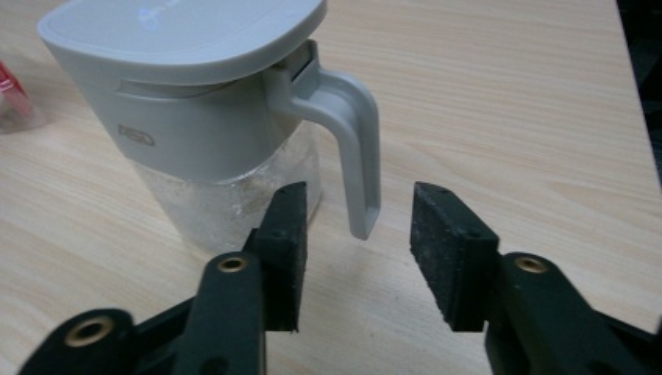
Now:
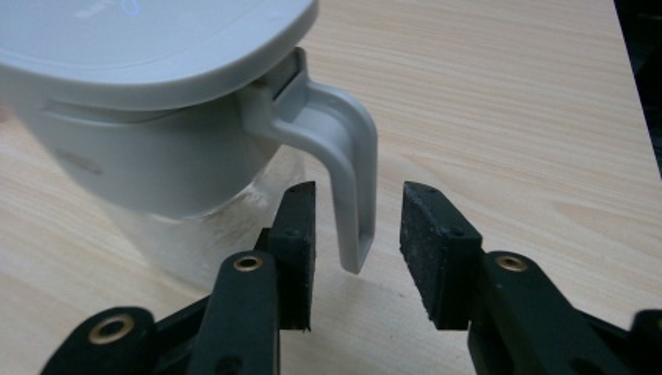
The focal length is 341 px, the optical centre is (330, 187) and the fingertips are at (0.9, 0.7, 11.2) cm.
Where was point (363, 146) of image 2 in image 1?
[366, 120]
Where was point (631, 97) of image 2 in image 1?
[628, 86]
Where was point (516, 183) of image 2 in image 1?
[513, 166]
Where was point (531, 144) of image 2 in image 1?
[530, 131]
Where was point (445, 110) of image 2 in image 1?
[448, 102]
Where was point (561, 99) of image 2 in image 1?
[560, 90]
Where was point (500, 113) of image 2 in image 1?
[500, 104]
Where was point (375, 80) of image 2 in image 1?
[382, 77]
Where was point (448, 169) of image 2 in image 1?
[450, 155]
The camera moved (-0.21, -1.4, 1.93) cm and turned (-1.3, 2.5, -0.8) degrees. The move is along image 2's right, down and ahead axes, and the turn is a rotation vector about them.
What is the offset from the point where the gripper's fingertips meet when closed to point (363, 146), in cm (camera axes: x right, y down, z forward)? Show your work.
In image 1: (366, 120)
Lens distortion: small
Corrected for the turn = (366, 120) rotated by (1.3, -2.5, 0.8) degrees = (352, 113)
Disparity in y = 113 - 146 = -33 px
Pixels from centre = 113 - 187 = -74 px
Depth = (focal length * move down - pixels from centre * move ahead) / disparity = (341 * (-1.4) - (-74) * 1.93) / (-33) = (-477.4 - (-142.82)) / (-33) = -334.58 / (-33) = 10.1 cm
Right of the camera = (x - centre x) * depth / focal length = (363 - 330) * 10.1 / 341 = 1.0 cm
Down from the camera = (y - centre y) * depth / focal length = (146 - 187) * 10.1 / 341 = -1.2 cm
Offset = (right, down, depth) - fingertips = (1.0, -1.2, 10.1) - (0.9, 0.7, 11.2) = (0.1, -1.9, -1.1) cm
Between the fingers? no
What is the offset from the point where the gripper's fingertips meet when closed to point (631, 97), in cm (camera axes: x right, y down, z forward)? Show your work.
In image 1: (628, 86)
Lens distortion: small
Corrected for the turn = (628, 86) rotated by (1.3, -2.5, 0.8) degrees = (606, 85)
Disparity in x = 606 - 631 = -25 px
Pixels from centre = 606 - 330 = 276 px
Depth = (focal length * move right - pixels from centre * move ahead) / disparity = (341 * (-0.21) - 276 * 1.93) / (-25) = (-71.61 - 532.68) / (-25) = -604.29 / (-25) = 24.2 cm
Right of the camera ≈ 21.6 cm
Down from the camera ≈ -6.4 cm
Offset = (right, down, depth) - fingertips = (21.6, -6.4, 24.2) - (0.9, 0.7, 11.2) = (20.7, -7.1, 13.0) cm
Between the fingers? no
